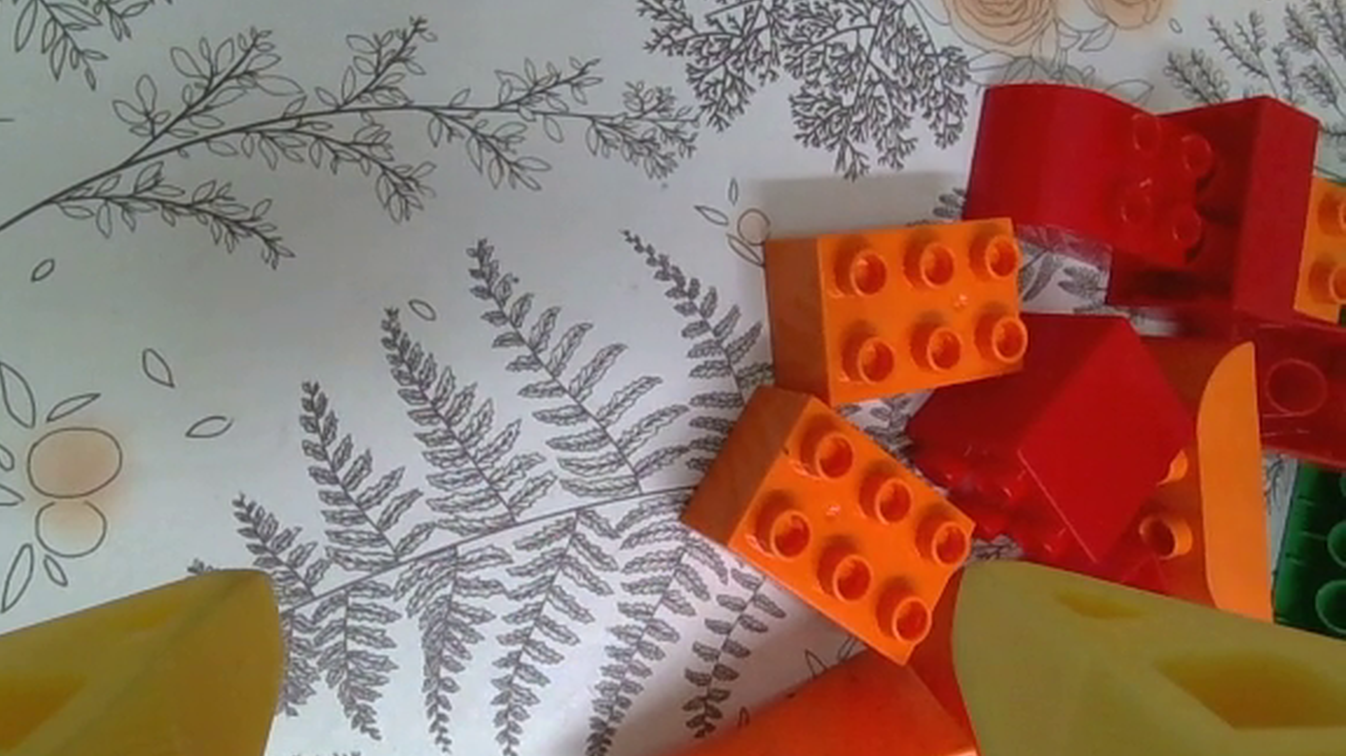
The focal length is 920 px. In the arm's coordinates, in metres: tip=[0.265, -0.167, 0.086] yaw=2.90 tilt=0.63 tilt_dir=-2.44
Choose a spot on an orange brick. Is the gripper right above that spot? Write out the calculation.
Orange brick: at (801, 495)
Where the gripper would land: (455, 487)
Gap right in the image ≈ 0.059 m
Gap up in the image ≈ -0.003 m
Image right, in the arm's axes = (cos(yaw), sin(yaw)) = (cos(2.90), sin(2.90)) = (-0.971, 0.239)
Image up, in the arm's axes = (-sin(yaw), cos(yaw)) = (-0.239, -0.971)
Move = gap right · image right + gap up · image up = 0.059 · (-0.971, 0.239) + (-0.003) · (-0.239, -0.971) = (-0.057, 0.017) m
Goal = tip + move = (0.265, -0.167) + (-0.057, 0.017) = (0.208, -0.150) m
Length of the move = √((-0.057)² + 0.017²) = 0.059 m
Lined up (within 0.02 m)? 0.059 ≥ 0.02, so no
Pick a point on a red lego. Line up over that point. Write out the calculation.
Red lego: at (1255, 190)
Where the gripper would land: (455, 487)
Gap right in the image ≈ 0.166 m
Gap up in the image ≈ 0.054 m
Image right, in the arm's axes = (cos(yaw), sin(yaw)) = (cos(2.90), sin(2.90)) = (-0.971, 0.239)
Image up, in the arm's axes = (-sin(yaw), cos(yaw)) = (-0.239, -0.971)
Move = gap right · image right + gap up · image up = 0.166 · (-0.971, 0.239) + 0.054 · (-0.239, -0.971) = (-0.174, -0.013) m
Goal = tip + move = (0.265, -0.167) + (-0.174, -0.013) = (0.091, -0.180) m
Length of the move = √((-0.174)² + (-0.013)²) = 0.174 m
Lined up before moving (within 0.02 m)? 0.174 ≥ 0.02, so no
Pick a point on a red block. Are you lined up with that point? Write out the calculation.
Red block: at (1052, 452)
Where the gripper would land: (455, 487)
Gap right in the image ≈ 0.106 m
Gap up in the image ≈ 0.003 m
Image right, in the arm's axes = (cos(yaw), sin(yaw)) = (cos(2.90), sin(2.90)) = (-0.971, 0.239)
Image up, in the arm's axes = (-sin(yaw), cos(yaw)) = (-0.239, -0.971)
Move = gap right · image right + gap up · image up = 0.106 · (-0.971, 0.239) + 0.003 · (-0.239, -0.971) = (-0.104, 0.022) m
Goal = tip + move = (0.265, -0.167) + (-0.104, 0.022) = (0.161, -0.145) m
Length of the move = √((-0.104)² + 0.022²) = 0.106 m
Lined up (within 0.02 m)? 0.106 ≥ 0.02, so no
